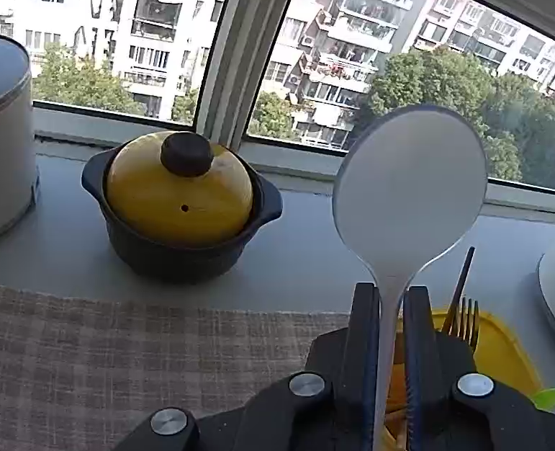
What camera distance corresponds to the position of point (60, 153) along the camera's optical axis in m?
0.515

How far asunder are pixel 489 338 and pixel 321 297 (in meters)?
0.201

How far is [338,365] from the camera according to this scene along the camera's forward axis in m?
0.091

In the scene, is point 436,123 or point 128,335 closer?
point 436,123

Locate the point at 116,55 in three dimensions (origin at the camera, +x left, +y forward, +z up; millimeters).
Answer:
(210, 500, 200)

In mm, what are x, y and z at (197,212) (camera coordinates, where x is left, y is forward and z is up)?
(71, 386, 11)

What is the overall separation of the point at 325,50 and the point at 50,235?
391 mm

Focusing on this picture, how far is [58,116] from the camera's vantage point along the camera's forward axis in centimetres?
52.8

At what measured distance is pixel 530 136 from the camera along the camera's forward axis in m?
0.670

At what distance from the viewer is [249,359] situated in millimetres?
399

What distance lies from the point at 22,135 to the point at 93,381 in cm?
23.3

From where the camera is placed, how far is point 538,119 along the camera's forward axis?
642 millimetres

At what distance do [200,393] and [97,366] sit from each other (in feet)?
0.302

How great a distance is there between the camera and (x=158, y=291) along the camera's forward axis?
42.5 cm

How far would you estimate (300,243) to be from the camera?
52.9 centimetres

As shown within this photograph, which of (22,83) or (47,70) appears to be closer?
(22,83)

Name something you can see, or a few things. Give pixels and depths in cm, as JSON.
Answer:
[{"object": "white rice paddle", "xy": [412, 176], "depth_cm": 12.8}]
